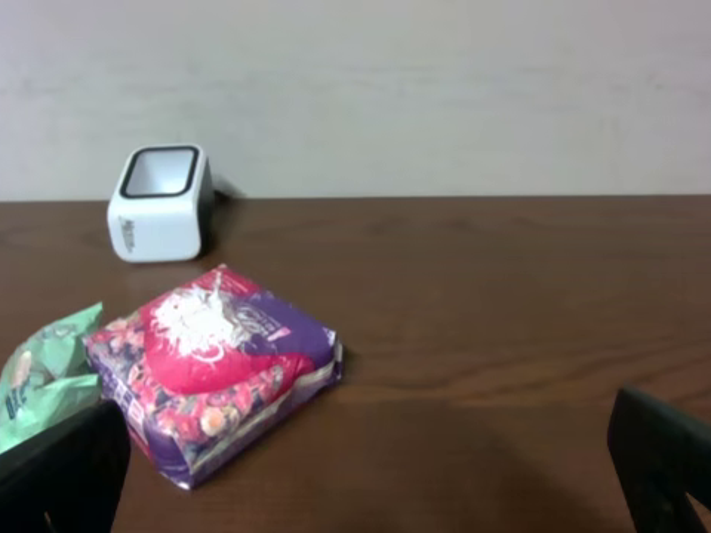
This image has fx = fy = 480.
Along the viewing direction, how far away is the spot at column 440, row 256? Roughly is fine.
approx. 480 millimeters
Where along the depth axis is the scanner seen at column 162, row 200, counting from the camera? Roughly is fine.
approx. 452 millimeters
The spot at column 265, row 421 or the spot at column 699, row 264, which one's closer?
the spot at column 265, row 421
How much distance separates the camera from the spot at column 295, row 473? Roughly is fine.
approx. 279 millimeters
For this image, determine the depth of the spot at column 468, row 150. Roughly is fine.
approx. 553 millimeters
